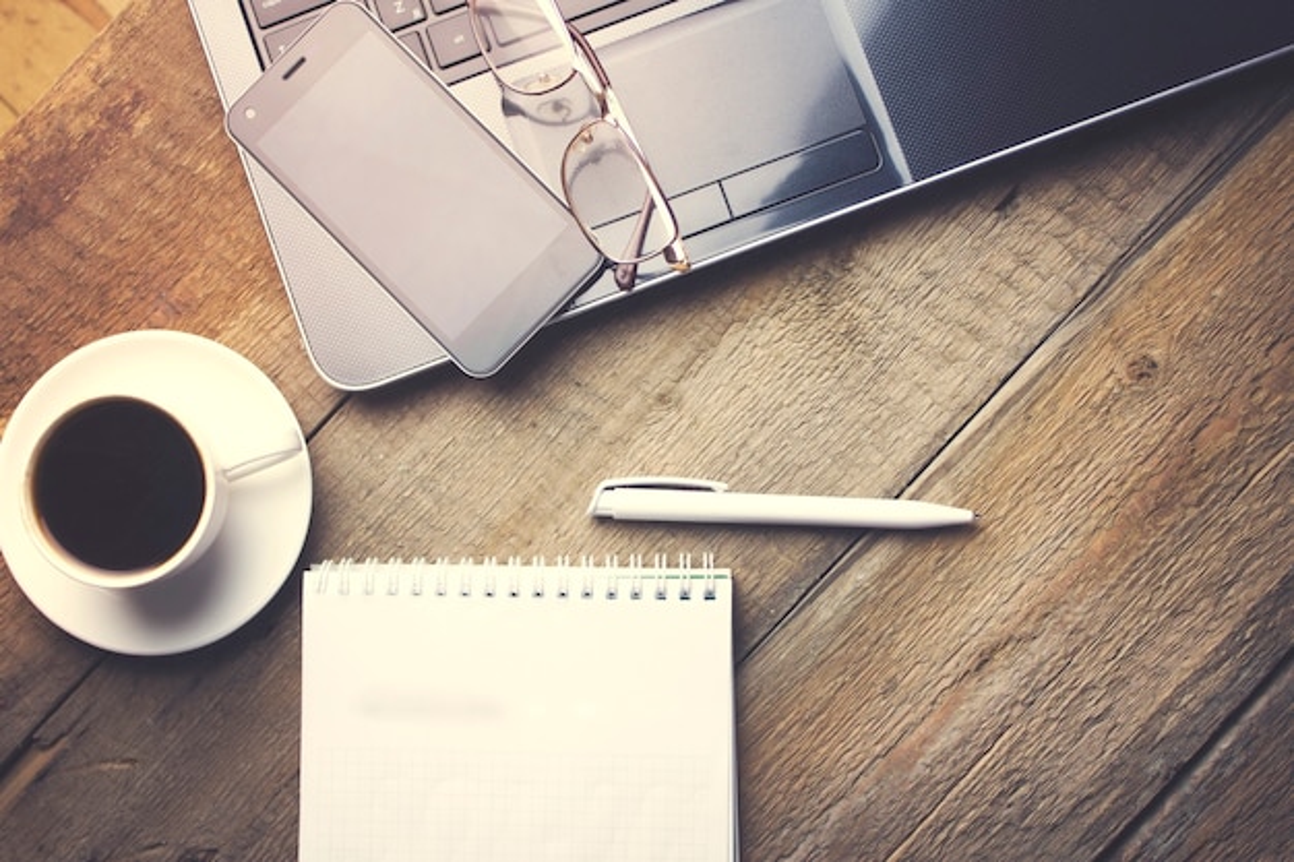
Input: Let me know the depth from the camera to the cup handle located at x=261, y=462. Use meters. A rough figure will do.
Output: 0.59
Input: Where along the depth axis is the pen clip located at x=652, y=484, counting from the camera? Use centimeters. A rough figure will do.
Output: 61
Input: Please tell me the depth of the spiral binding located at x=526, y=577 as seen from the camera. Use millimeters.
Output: 601
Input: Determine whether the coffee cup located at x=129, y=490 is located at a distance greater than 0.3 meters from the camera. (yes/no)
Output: yes
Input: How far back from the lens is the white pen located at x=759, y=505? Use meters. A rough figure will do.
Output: 0.61
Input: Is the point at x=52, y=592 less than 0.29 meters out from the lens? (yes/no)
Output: no
